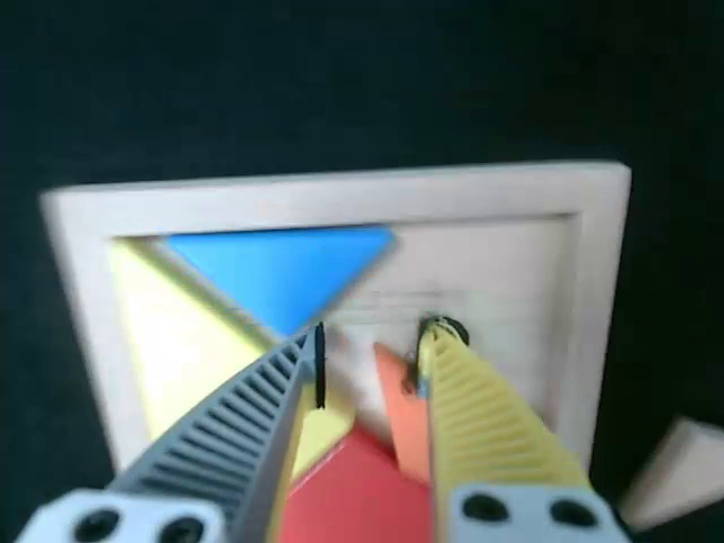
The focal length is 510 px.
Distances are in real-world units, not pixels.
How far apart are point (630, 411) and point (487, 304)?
0.167 ft

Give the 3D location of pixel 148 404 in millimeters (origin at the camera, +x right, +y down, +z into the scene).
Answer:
(-47, 33, 121)

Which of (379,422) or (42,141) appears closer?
(42,141)

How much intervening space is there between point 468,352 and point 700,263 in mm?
58

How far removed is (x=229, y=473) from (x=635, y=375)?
100mm

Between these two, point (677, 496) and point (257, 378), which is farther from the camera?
point (677, 496)

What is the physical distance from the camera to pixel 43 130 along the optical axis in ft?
0.334

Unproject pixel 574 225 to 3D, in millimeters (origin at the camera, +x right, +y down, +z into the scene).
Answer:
(48, -9, 111)

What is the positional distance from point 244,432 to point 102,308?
4.5 centimetres

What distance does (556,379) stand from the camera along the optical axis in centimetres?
12.4

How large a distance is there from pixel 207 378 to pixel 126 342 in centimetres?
2.0

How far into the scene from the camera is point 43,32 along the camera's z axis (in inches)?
3.78

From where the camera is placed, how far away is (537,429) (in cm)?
9.3

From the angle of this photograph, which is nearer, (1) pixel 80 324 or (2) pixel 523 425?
(2) pixel 523 425

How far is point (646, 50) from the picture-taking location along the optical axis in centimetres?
10.2

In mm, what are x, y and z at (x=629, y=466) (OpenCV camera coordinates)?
(75, 54, 138)

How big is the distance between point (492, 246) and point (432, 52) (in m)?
0.042

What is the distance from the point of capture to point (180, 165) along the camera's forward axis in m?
0.105

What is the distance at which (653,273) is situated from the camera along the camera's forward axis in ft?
0.389

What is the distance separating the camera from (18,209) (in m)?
0.107

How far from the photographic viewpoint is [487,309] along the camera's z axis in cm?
11.8
